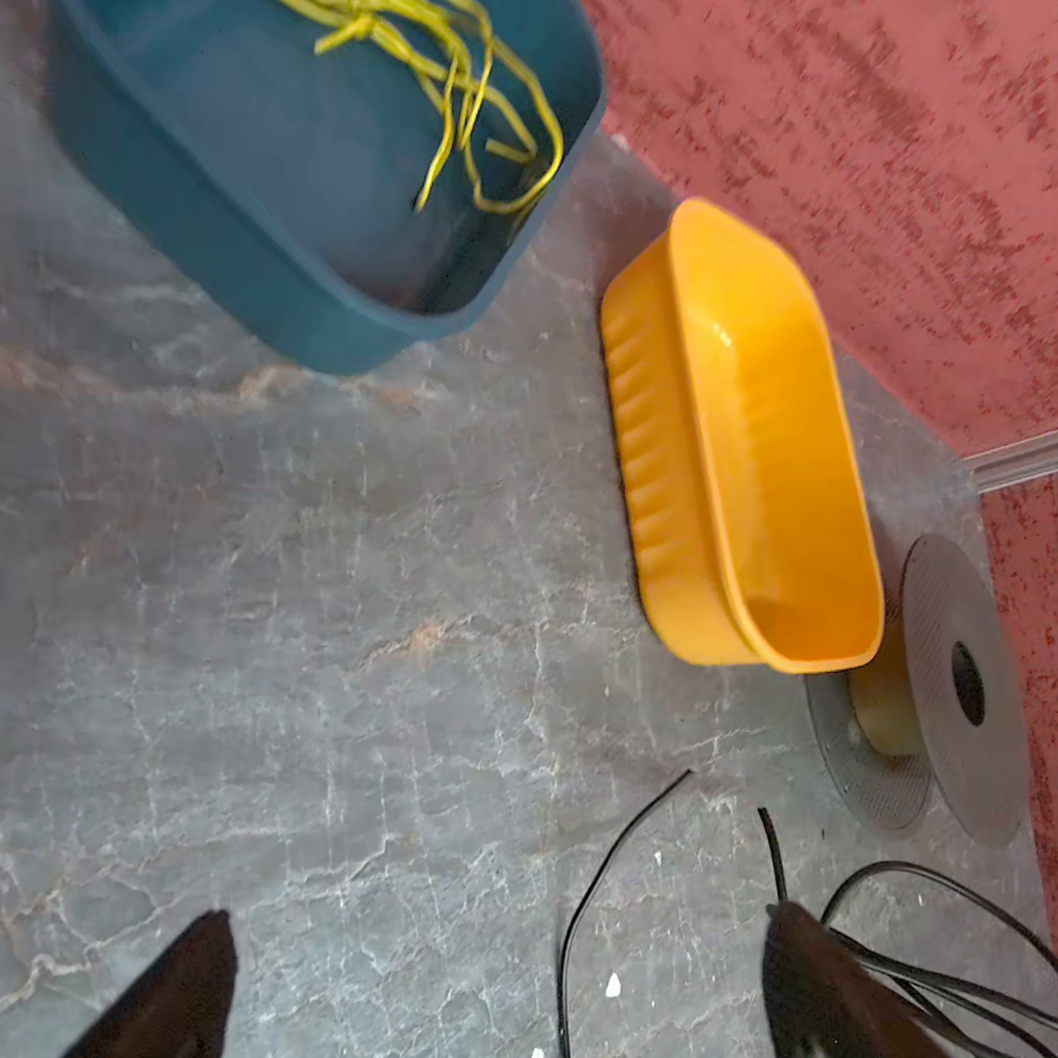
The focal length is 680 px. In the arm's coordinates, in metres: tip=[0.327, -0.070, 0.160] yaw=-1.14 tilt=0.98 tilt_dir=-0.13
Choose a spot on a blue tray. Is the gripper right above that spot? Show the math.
Blue tray: pixel (256, 147)
Spot straight below the gripper: (184, 868)
Error right in the image ≈ -0.007 m, after correcting for the viewing angle (in raw pixels, the point is right of the landing spot)
Error up in the image ≈ 0.252 m
Image right, in the arm's axes = (cos(yaw), sin(yaw)) = (cos(-1.14), sin(-1.14)) = (0.418, -0.909)
Image up, in the arm's axes = (-sin(yaw), cos(yaw)) = (0.909, 0.418)
Move = error right * image right + error up * image up = -0.007 * (0.418, -0.909) + 0.252 * (0.909, 0.418) = (0.226, 0.112) m
New position = tip + move = (0.327, -0.070) + (0.226, 0.112) = (0.553, 0.042) m
Length of the move = sqrt(0.226^2 + 0.112^2) = 0.252 m
Lined up (within 0.02 m)? 0.252 >= 0.02, so no
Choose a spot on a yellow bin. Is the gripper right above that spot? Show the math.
Yellow bin: pixel (730, 419)
Spot straight below the gripper: (184, 868)
Error right in the image ≈ 0.323 m
Error up in the image ≈ 0.249 m
Image right, in the arm's axes = (cos(yaw), sin(yaw)) = (cos(-1.14), sin(-1.14)) = (0.418, -0.909)
Image up, in the arm's axes = (-sin(yaw), cos(yaw)) = (0.909, 0.418)
Move = error right * image right + error up * image up = 0.323 * (0.418, -0.909) + 0.249 * (0.909, 0.418) = (0.361, -0.190) m
New position = tip + move = (0.327, -0.070) + (0.361, -0.190) = (0.688, -0.260) m
Length of the move = sqrt(0.361^2 + (-0.190)^2) = 0.408 m
Lined up (within 0.02 m)? 0.408 >= 0.02, so no
